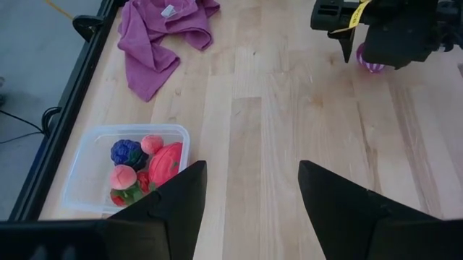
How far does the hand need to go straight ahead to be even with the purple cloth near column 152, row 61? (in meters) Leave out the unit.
0.360
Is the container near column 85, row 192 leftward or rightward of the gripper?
left
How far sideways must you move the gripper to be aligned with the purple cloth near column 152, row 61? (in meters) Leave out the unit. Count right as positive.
-0.164
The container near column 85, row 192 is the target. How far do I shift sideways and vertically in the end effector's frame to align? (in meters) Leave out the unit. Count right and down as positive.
(-0.226, 0.142)
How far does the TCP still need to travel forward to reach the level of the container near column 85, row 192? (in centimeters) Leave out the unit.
19.0
